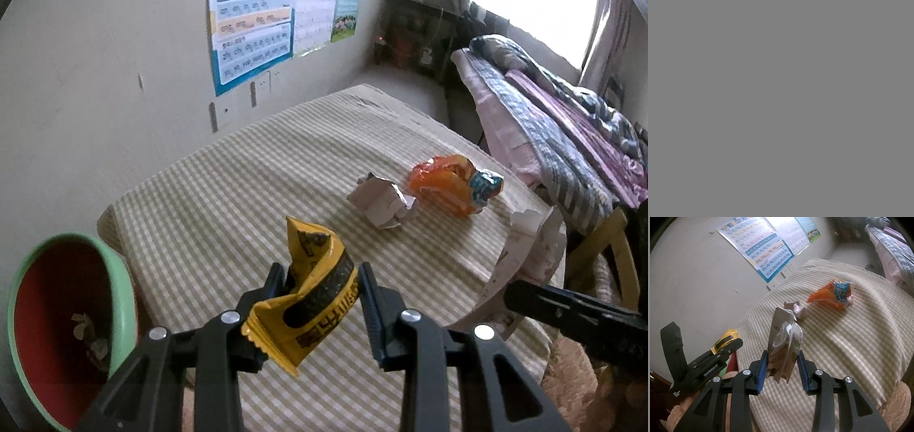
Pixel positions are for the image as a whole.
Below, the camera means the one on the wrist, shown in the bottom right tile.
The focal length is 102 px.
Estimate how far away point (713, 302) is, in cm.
47.7
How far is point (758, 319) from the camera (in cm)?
38.0
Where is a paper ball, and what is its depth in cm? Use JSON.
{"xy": [797, 308], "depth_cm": 24.3}
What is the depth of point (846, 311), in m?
0.201
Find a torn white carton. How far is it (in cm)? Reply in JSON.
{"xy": [784, 348], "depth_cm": 10.5}
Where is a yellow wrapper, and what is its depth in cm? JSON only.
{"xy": [726, 338], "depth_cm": 18.0}
